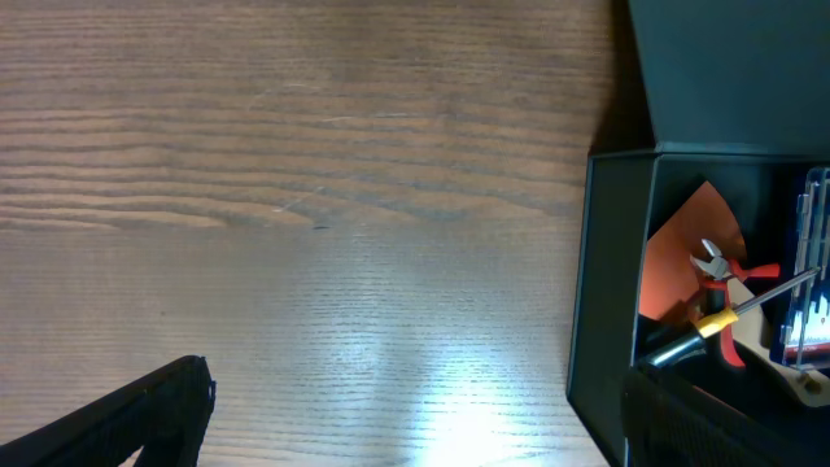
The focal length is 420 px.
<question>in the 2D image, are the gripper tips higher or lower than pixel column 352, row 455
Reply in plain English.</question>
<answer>The gripper tips are higher in the 2D image.</answer>
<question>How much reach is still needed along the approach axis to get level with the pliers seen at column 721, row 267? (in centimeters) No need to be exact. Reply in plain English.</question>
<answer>Around 16 cm forward.</answer>
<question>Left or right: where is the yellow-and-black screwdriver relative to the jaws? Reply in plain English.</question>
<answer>Hmm, right.</answer>
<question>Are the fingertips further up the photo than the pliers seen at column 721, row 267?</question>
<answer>No.</answer>
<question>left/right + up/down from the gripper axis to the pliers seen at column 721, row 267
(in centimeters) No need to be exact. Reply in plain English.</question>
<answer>Move the gripper 19 cm right and 6 cm down.</answer>
